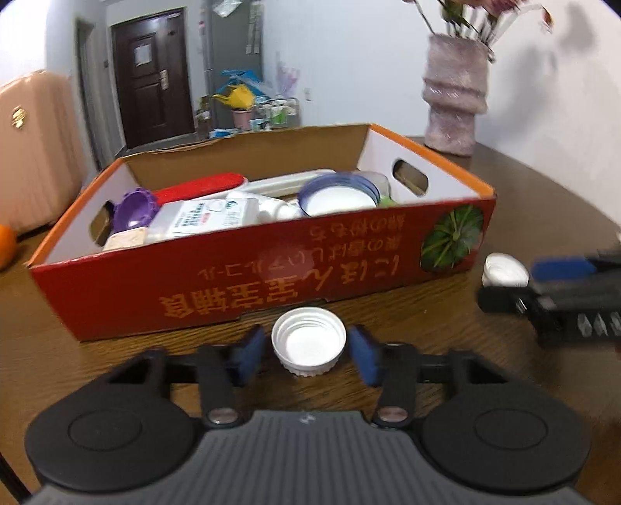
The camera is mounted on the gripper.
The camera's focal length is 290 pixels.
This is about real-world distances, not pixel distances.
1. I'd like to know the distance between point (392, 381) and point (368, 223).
About 97 millimeters
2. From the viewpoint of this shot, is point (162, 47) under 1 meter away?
Nope
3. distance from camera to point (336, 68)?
About 1212 millimeters
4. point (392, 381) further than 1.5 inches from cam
Yep
